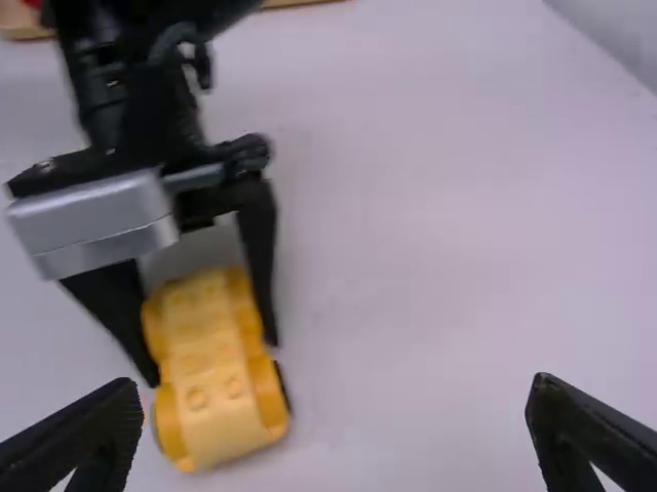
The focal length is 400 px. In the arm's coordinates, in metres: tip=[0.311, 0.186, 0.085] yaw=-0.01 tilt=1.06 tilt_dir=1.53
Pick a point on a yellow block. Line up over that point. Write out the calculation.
Yellow block: at (220, 407)
Spot straight below the gripper: (319, 464)
Error right in the image ≈ -0.044 m
Error up in the image ≈ 0.018 m
Image right, in the arm's axes = (cos(yaw), sin(yaw)) = (cos(-0.01), sin(-0.01)) = (1.000, -0.010)
Image up, in the arm's axes = (-sin(yaw), cos(yaw)) = (0.010, 1.000)
Move = error right × image right + error up × image up = -0.044 × (1.000, -0.010) + 0.018 × (0.010, 1.000) = (-0.044, 0.018) m
Goal = tip + move = (0.311, 0.186) + (-0.044, 0.018) = (0.267, 0.204) m
Length of the move = √((-0.044)² + 0.018²) = 0.048 m
Already lined up (within 0.02 m)? 0.048 ≥ 0.02, so no
